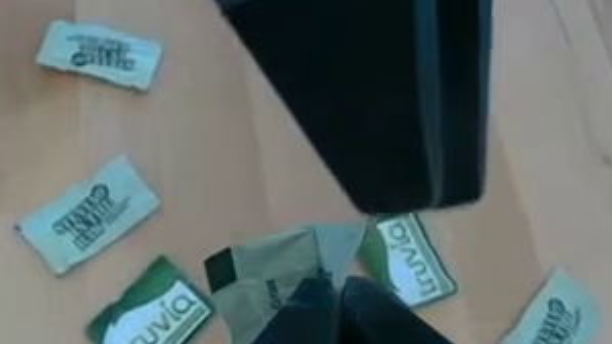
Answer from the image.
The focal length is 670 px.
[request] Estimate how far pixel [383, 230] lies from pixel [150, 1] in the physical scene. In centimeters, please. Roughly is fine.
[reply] Straight line: 19 cm.
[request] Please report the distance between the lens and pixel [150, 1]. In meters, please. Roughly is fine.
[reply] Looks like 0.38 m.
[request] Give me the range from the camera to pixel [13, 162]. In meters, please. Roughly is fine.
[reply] 0.32 m from the camera.
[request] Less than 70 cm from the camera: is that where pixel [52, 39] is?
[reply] Yes
